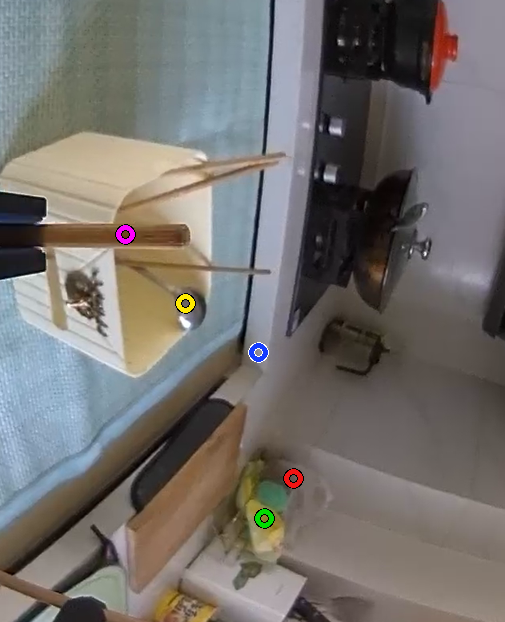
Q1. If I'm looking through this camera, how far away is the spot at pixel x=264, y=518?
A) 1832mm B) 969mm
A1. B

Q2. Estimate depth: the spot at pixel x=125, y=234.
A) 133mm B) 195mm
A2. A

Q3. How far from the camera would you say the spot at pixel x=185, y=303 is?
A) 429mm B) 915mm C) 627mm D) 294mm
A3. A

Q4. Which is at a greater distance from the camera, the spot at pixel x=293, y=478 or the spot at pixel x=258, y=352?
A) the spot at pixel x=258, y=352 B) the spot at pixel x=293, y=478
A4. B

